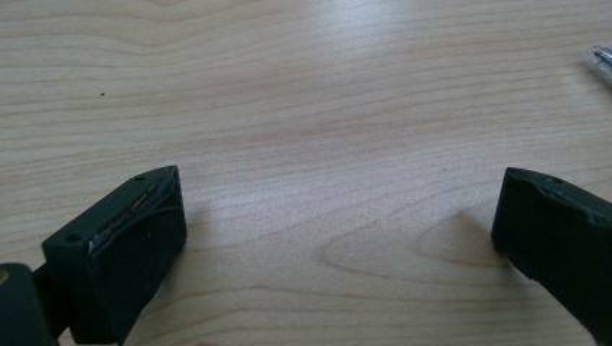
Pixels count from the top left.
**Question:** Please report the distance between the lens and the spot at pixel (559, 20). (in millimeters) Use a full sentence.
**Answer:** The distance from the camera to the spot at pixel (559, 20) is 134 millimeters.

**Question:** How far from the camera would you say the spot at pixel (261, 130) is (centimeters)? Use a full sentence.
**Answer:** From the lens, the spot at pixel (261, 130) is about 11 centimeters away.

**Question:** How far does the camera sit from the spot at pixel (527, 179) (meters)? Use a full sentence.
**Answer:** The distance from the camera to the spot at pixel (527, 179) is 0.07 meters.

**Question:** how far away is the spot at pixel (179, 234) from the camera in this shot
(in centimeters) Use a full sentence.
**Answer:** The spot at pixel (179, 234) is at a depth of 9 centimeters.

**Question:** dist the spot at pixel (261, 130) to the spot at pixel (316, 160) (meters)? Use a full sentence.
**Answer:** The 3D distance between the spot at pixel (261, 130) and the spot at pixel (316, 160) comes to 0.02 meters.

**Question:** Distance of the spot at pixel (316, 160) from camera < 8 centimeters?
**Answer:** No.

